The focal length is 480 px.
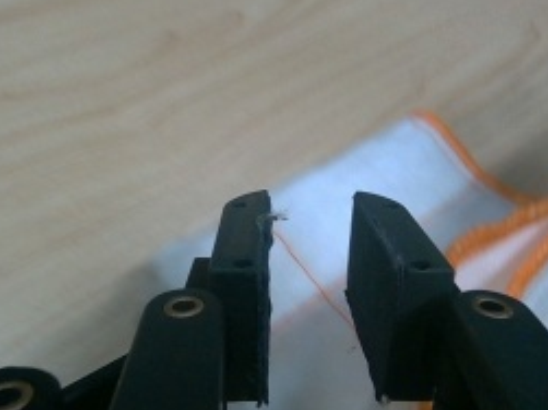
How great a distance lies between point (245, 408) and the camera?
0.140 m

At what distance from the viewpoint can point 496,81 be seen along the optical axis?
0.272 metres

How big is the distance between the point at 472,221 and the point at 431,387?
13.4 cm

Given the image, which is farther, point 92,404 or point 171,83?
point 171,83

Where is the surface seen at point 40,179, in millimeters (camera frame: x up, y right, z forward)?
(9, -85, 170)

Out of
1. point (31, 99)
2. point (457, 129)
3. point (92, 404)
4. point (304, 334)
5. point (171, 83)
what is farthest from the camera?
point (457, 129)

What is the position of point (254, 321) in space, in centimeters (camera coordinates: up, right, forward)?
(-2.0, -0.3, 8.0)

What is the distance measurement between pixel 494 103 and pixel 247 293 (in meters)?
0.229

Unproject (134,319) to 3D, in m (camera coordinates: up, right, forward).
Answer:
(-0.036, -0.044, 0.148)

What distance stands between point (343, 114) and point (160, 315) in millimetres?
174

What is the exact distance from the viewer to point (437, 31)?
0.952ft

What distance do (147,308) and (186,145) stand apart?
0.426 ft

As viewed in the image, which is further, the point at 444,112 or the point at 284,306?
the point at 444,112

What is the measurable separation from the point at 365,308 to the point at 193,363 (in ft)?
0.145

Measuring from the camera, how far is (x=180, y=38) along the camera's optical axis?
23.3 centimetres

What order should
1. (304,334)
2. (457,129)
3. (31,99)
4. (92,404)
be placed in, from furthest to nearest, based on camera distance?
(457,129) > (31,99) > (304,334) > (92,404)

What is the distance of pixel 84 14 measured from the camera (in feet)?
0.748

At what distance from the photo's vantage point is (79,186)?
17.2 centimetres

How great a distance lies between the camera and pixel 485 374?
6.0 cm

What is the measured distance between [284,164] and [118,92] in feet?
0.255

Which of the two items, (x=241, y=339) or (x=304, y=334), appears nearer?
(x=241, y=339)

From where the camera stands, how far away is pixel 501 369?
0.059 m

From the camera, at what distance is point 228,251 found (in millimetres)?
84
